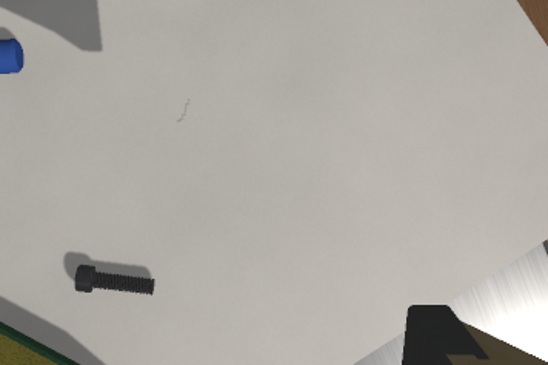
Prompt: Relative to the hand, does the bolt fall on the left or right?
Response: left

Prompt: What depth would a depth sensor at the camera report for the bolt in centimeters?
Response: 19.3

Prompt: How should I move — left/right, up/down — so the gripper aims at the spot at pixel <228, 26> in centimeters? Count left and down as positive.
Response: [-1.3, -3.7]

